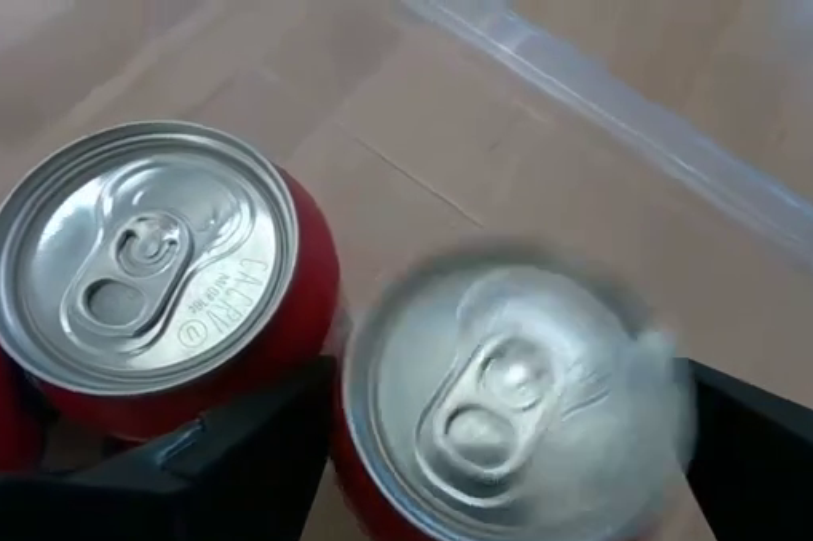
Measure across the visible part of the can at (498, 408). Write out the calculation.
Actual span ≈ 5.6 cm
Opposite edges: (336, 408), (689, 408)
Apparent span = 689 - 336 = 353 px
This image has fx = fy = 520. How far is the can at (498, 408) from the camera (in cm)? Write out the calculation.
Depth = focal length * actual span / apparent span = 520 * 5.6 / 353 = 8.2 cm
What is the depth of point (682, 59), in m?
0.277
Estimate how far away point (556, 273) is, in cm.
8.6
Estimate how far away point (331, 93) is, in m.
0.250
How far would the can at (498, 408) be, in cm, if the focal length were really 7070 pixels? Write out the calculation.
Depth = focal length * actual span / apparent span = 7070 * 5.6 / 353 = 112.2 cm
